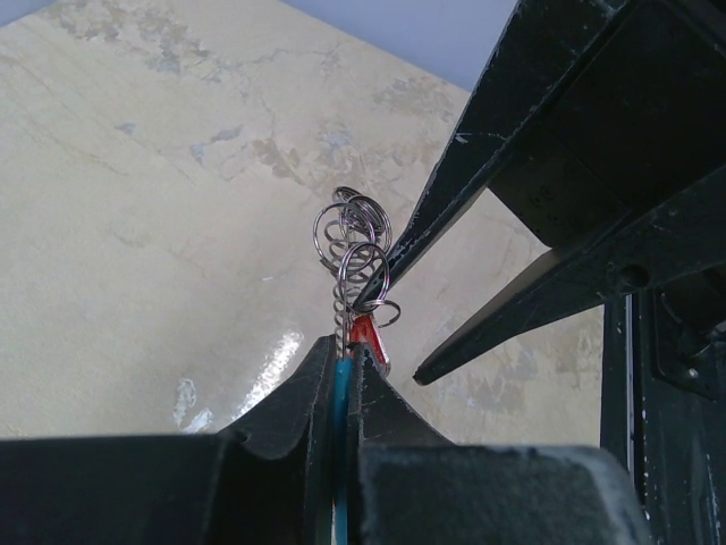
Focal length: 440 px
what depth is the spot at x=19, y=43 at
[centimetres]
45.0 cm.
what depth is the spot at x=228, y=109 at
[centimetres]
48.1 cm.
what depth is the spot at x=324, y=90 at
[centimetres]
54.5 cm.
